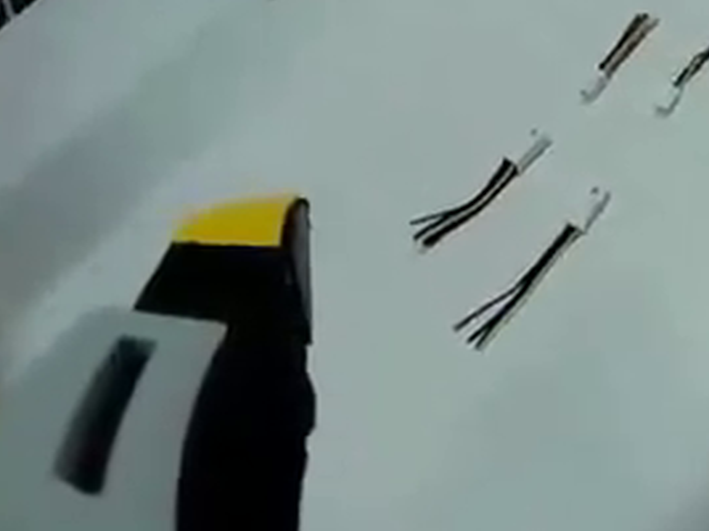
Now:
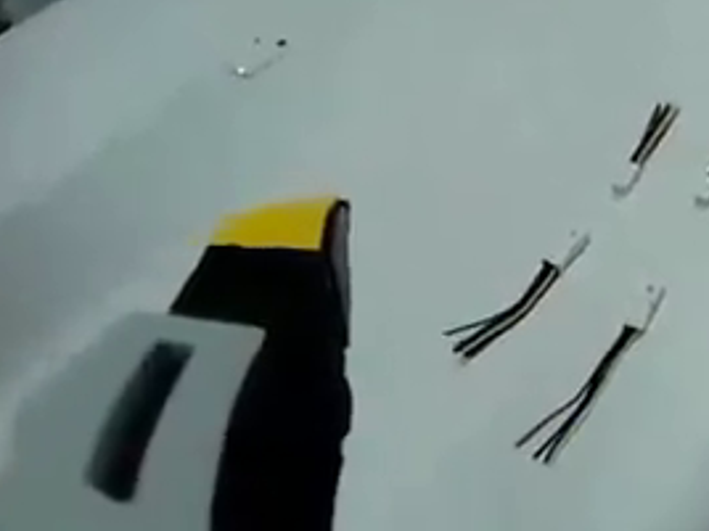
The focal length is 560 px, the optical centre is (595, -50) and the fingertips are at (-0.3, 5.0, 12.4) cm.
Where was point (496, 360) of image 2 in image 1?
[448, 248]
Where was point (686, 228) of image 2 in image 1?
[643, 135]
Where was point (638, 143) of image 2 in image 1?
[610, 52]
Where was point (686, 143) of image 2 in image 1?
[656, 53]
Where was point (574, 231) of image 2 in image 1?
[535, 131]
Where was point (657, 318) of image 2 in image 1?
[599, 220]
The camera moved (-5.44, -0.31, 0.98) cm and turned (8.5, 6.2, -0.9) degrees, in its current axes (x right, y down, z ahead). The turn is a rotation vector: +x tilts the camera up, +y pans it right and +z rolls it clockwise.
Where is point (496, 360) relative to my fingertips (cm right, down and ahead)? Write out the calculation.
Match in image 1: (448, 248)
Lens distortion: large, but it mostly cancels out here
Without the rotation = (448, 248) rotated by (-8.5, -6.2, 0.9) degrees = (356, 376)
Disparity in x = 356 - 496 = -140 px
Pixels from centre = 356 - 595 = -239 px
Depth = (focal length * move right - pixels from centre * move ahead) / disparity = (560 * (-5.44) - (-239) * 0.98) / (-140) = (-3046.4 - (-234.22)) / (-140) = -2812.18 / (-140) = 20.1 cm
Right of the camera ≈ -4.5 cm
Down from the camera ≈ 18.6 cm
Offset = (right, down, depth) - fingertips = (-4.5, 18.6, 20.1) - (-0.3, 5.0, 12.4) = (-4.2, 13.6, 7.7) cm
Between the fingers? no
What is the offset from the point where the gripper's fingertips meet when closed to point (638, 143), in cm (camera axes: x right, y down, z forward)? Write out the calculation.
Match in image 1: (610, 52)
Lens distortion: small
Without the rotation = (610, 52) rotated by (-8.5, -6.2, 0.9) degrees = (546, 141)
Disparity in x = 546 - 638 = -92 px
Pixels from centre = 546 - 595 = -49 px
Depth = (focal length * move right - pixels from centre * move ahead) / disparity = (560 * (-5.44) - (-49) * 0.98) / (-92) = (-3046.4 - (-48.02)) / (-92) = -2998.38 / (-92) = 32.6 cm
Right of the camera ≈ 2.6 cm
Down from the camera ≈ 11.8 cm
Offset = (right, down, depth) - fingertips = (2.6, 11.8, 32.6) - (-0.3, 5.0, 12.4) = (2.9, 6.8, 20.2) cm
Between the fingers? no
